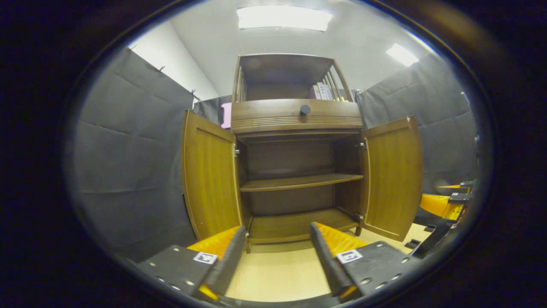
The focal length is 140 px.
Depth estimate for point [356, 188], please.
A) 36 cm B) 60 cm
B
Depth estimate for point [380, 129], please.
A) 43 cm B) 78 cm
A
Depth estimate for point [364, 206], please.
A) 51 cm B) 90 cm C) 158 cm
A
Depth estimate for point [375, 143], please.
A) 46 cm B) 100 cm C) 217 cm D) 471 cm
A
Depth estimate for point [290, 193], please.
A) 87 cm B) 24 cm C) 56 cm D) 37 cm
A
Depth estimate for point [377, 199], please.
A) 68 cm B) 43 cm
B
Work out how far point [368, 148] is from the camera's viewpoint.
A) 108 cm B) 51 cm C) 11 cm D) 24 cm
B
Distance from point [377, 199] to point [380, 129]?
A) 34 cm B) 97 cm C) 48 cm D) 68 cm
A
